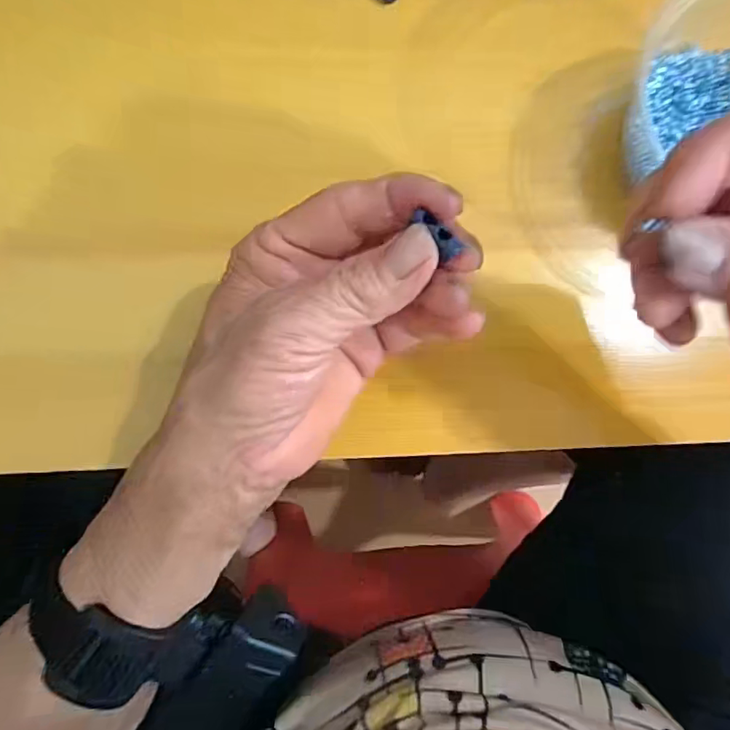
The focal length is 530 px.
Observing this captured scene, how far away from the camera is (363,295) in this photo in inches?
6.49

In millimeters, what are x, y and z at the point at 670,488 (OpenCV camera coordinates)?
(225, 91, 381)

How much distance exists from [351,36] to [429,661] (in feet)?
1.118

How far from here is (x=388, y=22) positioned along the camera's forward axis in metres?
0.265

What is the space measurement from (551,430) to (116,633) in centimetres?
21.3

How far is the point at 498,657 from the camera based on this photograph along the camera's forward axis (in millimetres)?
301

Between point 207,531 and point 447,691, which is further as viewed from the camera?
point 447,691

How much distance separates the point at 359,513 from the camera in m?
0.734

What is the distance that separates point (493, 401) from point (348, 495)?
0.487 metres

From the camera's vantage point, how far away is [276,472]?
195mm

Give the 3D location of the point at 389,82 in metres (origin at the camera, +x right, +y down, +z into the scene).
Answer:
(0.013, -0.147, 0.267)

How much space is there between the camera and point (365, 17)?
0.265 meters

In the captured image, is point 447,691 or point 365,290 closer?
point 365,290

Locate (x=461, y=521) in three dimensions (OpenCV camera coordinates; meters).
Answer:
(0.134, 0.215, 0.732)

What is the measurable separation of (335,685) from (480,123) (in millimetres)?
320

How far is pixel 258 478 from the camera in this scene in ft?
0.630

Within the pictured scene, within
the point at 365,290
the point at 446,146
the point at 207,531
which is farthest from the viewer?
the point at 446,146

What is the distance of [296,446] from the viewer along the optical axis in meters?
0.196

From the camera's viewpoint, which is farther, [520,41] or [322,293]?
[520,41]

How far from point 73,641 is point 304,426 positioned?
11.4 cm

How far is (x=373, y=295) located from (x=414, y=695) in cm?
22.5

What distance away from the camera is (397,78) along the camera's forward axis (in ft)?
0.875

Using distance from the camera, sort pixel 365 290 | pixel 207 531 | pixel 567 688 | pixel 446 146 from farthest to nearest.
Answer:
pixel 567 688 > pixel 446 146 > pixel 207 531 > pixel 365 290
